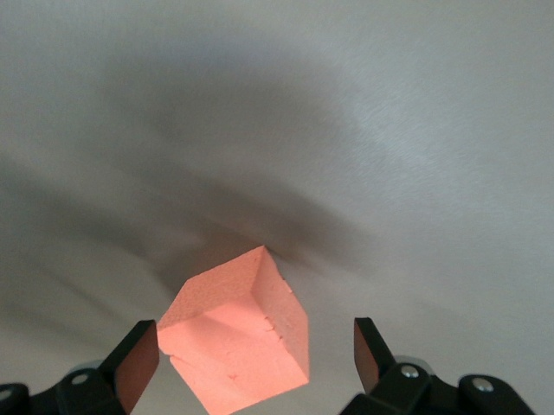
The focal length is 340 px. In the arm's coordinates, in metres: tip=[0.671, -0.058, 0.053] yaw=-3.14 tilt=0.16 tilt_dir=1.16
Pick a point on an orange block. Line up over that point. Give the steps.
Orange block: pixel (234, 328)
Going straight down, the gripper lands at: (257, 330)
Error right in the image ≈ -0.010 m
Error up in the image ≈ 0.005 m
Image right, in the arm's axes = (cos(yaw), sin(yaw)) = (cos(-3.14), sin(-3.14)) = (-1.000, -0.002)
Image up, in the arm's axes = (-sin(yaw), cos(yaw)) = (0.002, -1.000)
Move = error right × image right + error up × image up = -0.010 × (-1.000, -0.002) + 0.005 × (0.002, -1.000) = (0.010, -0.005) m
Target = tip + move = (0.671, -0.058) + (0.010, -0.005) = (0.681, -0.063) m
Length of the move = √(0.010² + (-0.005)²) = 0.011 m
Already lined up (within 0.02 m)? 0.011 < 0.02, so yes
